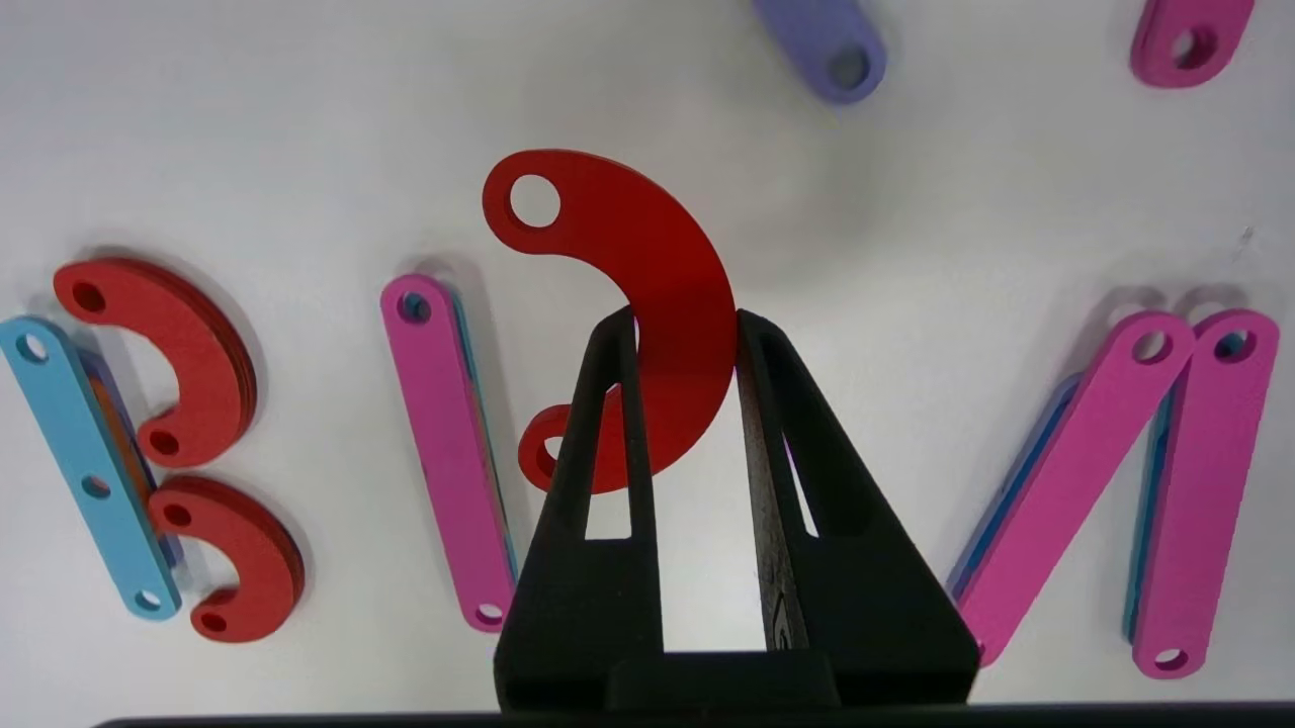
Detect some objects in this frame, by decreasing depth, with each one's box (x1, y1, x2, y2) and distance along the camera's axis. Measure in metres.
- light blue flat bar: [0, 316, 180, 621], 0.199 m
- pink flat bar: [380, 274, 515, 632], 0.189 m
- pink flat bar: [958, 312, 1196, 665], 0.172 m
- pink flat bar: [1132, 310, 1280, 678], 0.171 m
- purple flat bar: [754, 0, 886, 105], 0.149 m
- pink flat bar: [1130, 0, 1254, 88], 0.147 m

